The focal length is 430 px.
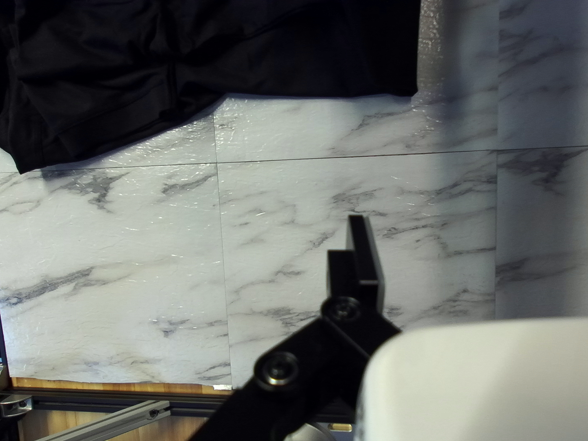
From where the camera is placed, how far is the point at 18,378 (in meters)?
0.581

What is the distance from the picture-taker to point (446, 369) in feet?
0.222

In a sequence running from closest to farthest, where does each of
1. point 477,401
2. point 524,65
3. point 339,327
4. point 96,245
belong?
point 477,401
point 339,327
point 524,65
point 96,245

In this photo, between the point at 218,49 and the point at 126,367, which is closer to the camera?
the point at 218,49

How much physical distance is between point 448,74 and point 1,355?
654mm

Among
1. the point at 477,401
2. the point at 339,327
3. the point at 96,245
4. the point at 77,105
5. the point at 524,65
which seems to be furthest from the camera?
the point at 96,245

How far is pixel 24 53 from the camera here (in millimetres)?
470

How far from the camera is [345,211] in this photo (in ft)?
1.571

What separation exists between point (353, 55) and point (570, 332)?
42.1 cm

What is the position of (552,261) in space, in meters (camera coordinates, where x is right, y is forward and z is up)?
(0.277, 0.450, -0.044)

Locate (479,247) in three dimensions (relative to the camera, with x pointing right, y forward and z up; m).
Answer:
(0.202, 0.460, -0.029)

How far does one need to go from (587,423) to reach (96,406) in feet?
2.017

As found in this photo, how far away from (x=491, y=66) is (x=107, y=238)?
0.474 meters

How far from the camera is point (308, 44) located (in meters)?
0.453

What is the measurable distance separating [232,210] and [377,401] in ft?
1.457

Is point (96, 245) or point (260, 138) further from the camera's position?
point (96, 245)

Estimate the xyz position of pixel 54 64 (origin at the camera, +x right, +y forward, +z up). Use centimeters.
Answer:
(-25.4, 46.9, 16.6)

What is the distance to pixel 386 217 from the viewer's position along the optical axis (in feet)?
1.550

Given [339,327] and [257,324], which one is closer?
[339,327]

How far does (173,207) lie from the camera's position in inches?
20.16

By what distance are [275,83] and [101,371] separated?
1.373 ft

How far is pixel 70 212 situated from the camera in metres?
0.535

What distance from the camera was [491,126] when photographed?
443 mm
